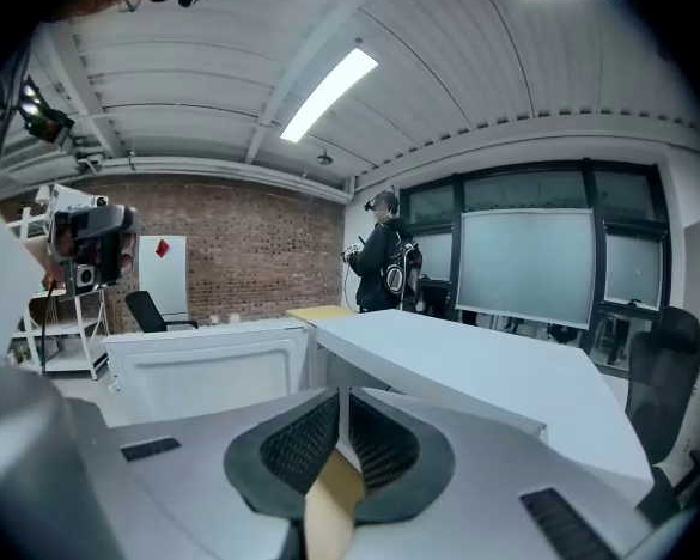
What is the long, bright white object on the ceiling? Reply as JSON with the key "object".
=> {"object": "ceiling light"}
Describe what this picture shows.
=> A wide-angle view past a grey gripper shows a person in dark clothes with a backpack and head-mounted gear standing beyond white tables in a room with a brick wall and covered windows.
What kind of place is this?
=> It is an indoor workspace with a brick wall, white tables and office chairs.
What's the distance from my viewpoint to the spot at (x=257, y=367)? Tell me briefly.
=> The spot at (x=257, y=367) sits 0.26 m from the camera.
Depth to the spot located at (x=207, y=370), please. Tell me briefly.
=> The depth of the spot located at (x=207, y=370) is 0.21 m.
